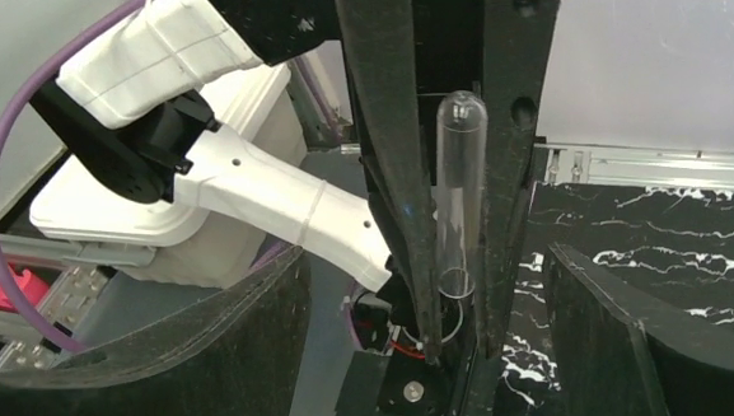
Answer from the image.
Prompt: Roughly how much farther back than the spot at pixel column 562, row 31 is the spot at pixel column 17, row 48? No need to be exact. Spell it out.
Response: One thousand four hundred thirty-two millimetres.

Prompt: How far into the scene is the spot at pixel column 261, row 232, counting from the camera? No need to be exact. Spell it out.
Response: Seven hundred thirty-two millimetres.

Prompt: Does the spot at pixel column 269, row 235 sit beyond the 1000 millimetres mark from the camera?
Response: No.

